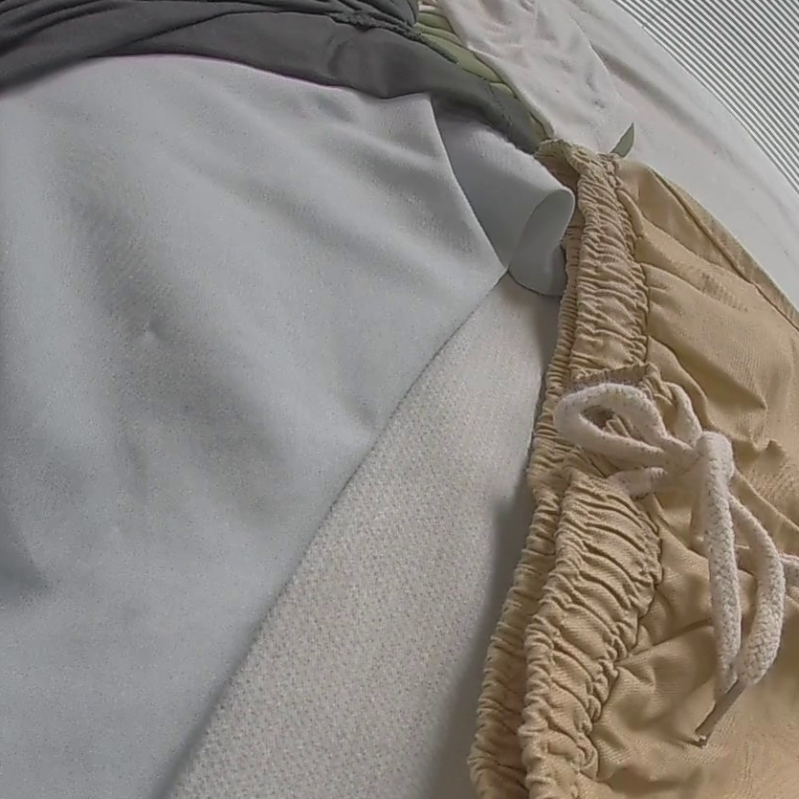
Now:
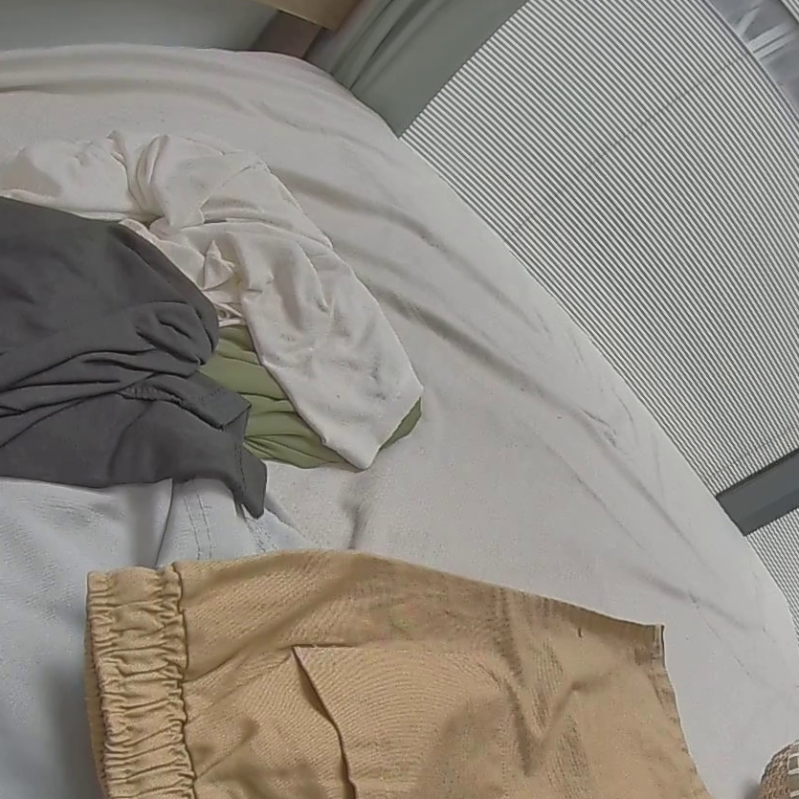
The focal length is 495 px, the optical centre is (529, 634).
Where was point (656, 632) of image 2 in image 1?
out of view
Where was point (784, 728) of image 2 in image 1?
out of view
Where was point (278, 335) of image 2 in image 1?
[481, 24]
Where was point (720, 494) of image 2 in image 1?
out of view
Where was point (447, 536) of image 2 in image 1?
hidden
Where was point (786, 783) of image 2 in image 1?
out of view
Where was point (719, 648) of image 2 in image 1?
out of view
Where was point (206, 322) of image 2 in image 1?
out of view
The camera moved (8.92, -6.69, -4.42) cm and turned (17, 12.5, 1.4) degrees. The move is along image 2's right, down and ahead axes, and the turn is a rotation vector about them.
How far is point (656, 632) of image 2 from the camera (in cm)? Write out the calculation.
In image 1: out of view, so can't triangulate
Depth ≈ 50.6 cm
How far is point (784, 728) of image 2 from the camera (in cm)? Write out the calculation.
In image 1: out of view, so can't triangulate
Depth ≈ 85.9 cm
